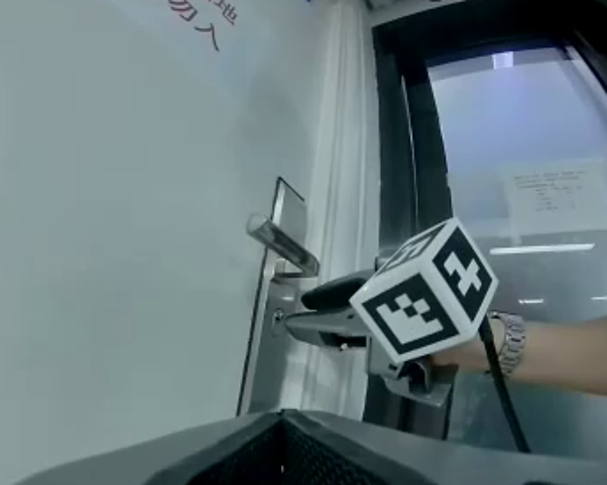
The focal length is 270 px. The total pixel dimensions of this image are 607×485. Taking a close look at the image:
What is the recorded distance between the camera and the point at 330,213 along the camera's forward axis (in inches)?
17.81

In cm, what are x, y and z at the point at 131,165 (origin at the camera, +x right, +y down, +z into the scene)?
(-14.6, -7.1, 20.5)

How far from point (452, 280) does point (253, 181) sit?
0.858ft

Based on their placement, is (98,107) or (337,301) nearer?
(98,107)

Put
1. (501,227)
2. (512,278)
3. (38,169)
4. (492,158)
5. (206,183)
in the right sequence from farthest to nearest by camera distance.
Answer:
(492,158)
(501,227)
(512,278)
(206,183)
(38,169)

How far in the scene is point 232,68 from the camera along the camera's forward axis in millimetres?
329

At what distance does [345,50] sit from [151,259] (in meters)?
0.749

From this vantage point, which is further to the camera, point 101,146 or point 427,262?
point 101,146

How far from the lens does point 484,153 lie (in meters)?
0.785

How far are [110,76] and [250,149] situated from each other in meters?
0.184

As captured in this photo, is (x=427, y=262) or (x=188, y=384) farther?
(x=188, y=384)

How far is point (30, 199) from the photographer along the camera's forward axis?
0.439 ft

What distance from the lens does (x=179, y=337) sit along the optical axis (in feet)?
0.731

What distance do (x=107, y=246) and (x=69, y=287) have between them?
0.043 meters

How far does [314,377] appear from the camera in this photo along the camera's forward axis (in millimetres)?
355

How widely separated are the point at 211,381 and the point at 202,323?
0.065m

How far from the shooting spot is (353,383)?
430 millimetres

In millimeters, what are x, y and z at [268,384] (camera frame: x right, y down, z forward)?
(-43, 182, 309)

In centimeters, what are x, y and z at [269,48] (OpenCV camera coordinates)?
(-5.0, -33.2, 41.3)

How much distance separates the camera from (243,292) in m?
0.302

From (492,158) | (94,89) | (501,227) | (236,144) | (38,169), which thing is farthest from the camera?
(492,158)

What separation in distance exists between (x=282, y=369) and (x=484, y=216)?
0.712 m

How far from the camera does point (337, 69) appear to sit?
60.4 cm
